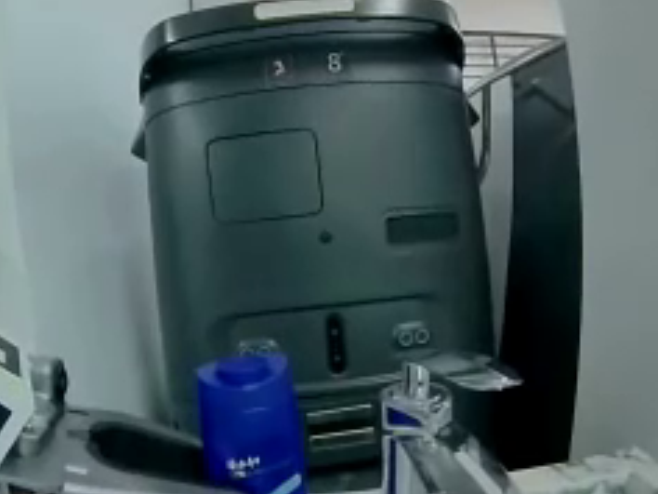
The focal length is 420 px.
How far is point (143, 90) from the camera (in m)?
0.597
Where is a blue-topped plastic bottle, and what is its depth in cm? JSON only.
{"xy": [255, 436], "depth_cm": 21.3}
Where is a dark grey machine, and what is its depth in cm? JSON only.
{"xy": [302, 146], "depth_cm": 56.6}
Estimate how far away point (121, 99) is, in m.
0.845
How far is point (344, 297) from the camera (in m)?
0.602
